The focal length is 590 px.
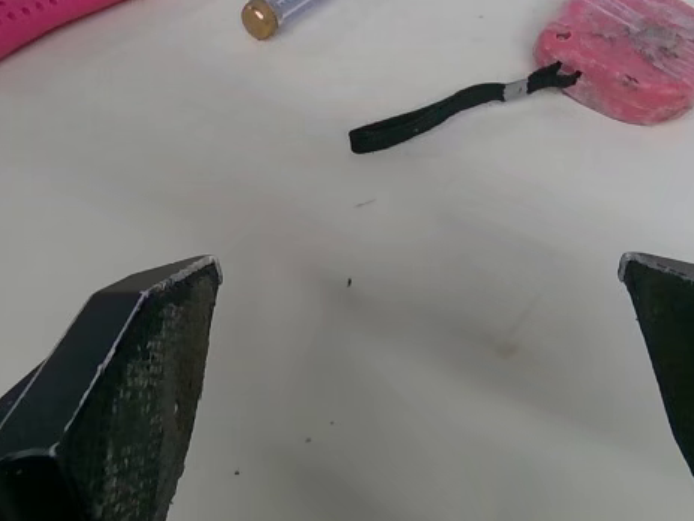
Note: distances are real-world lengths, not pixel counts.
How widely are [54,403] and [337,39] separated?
164 mm

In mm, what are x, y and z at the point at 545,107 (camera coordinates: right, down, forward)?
(64, -50, 187)

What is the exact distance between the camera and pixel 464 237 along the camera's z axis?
15.5cm

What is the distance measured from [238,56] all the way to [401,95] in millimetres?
54

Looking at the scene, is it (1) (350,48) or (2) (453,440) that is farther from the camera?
(1) (350,48)

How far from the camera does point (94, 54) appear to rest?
0.607 feet

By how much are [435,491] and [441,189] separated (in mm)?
81

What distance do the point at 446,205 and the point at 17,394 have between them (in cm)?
12.0

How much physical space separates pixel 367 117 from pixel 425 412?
94 mm

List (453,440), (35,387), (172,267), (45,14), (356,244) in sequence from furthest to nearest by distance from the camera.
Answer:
(45,14)
(356,244)
(453,440)
(172,267)
(35,387)

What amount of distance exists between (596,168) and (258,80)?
107mm

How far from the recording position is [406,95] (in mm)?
184

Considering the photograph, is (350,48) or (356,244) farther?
(350,48)

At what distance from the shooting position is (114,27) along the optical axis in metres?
0.194

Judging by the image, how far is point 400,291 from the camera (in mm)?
145

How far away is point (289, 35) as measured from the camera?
0.648 feet

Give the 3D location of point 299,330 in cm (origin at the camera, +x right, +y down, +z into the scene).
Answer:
(-1.1, 1.6, 13.7)

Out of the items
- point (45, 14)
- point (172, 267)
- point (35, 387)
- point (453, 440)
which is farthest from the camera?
point (45, 14)

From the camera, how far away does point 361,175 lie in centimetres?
16.5

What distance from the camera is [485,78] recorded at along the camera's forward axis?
0.194 metres

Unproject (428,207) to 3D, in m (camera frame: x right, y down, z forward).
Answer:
(0.022, -0.015, 0.160)

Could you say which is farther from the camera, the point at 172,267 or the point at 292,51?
the point at 292,51

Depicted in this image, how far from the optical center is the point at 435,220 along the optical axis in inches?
6.21
